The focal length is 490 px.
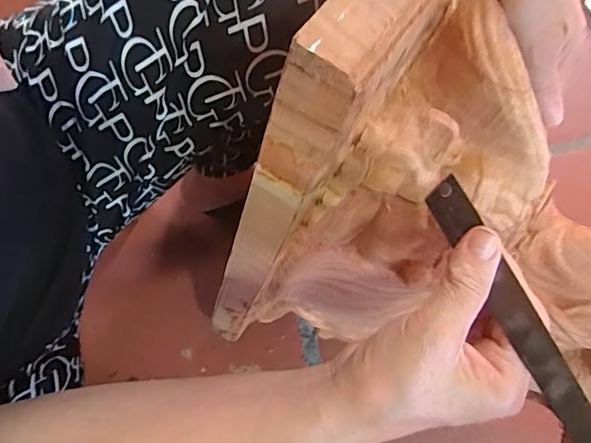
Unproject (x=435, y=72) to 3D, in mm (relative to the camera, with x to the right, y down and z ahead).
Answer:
(80, -86, 288)

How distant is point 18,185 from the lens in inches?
12.46

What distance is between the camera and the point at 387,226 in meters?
0.309

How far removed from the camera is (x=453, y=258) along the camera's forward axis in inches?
9.19

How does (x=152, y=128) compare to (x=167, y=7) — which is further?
(x=152, y=128)

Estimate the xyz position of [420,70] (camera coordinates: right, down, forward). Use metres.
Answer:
(0.074, -0.090, 0.297)

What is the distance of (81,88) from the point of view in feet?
1.121

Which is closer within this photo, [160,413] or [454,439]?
[160,413]

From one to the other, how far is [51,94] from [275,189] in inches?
7.62

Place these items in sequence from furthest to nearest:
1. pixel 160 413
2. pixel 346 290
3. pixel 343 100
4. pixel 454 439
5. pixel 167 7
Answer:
1. pixel 454 439
2. pixel 346 290
3. pixel 167 7
4. pixel 160 413
5. pixel 343 100

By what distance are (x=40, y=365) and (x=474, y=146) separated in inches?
13.55

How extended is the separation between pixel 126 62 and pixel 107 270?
1.186ft

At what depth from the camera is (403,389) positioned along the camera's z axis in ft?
0.706

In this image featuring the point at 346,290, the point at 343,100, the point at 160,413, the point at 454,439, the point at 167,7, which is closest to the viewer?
the point at 343,100

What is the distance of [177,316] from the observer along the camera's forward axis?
2.019 ft

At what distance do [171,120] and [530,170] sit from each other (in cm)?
23.5

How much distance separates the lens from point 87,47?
33.3 centimetres

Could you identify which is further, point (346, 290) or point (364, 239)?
point (346, 290)

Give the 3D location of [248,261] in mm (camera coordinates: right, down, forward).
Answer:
(-36, 30, 376)

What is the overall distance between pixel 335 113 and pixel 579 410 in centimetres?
16.4

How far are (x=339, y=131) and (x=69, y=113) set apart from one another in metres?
0.229

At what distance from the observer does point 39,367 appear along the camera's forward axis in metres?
0.368

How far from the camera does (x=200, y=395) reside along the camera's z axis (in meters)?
0.259
